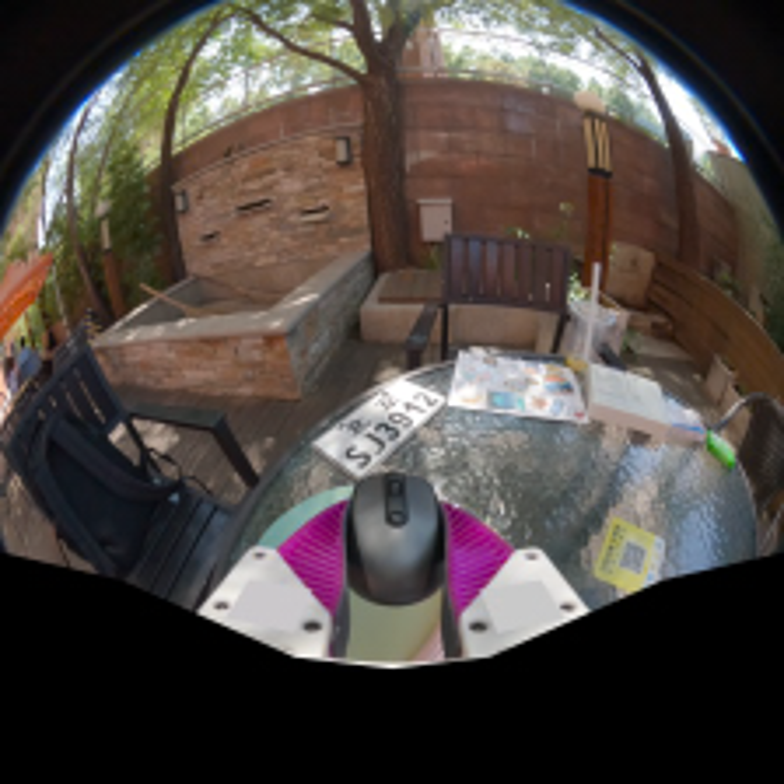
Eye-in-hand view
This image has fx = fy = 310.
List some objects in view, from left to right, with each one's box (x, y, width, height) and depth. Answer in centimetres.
white license plate: [315, 382, 129, 98], 41.5 cm
stone planter: [360, 273, 196, 77], 213.8 cm
brown wooden chair: [406, 234, 164, 134], 102.1 cm
white box: [416, 200, 36, 42], 266.4 cm
clear plastic bag: [560, 301, 66, 59], 140.0 cm
white box: [588, 364, 80, 77], 36.9 cm

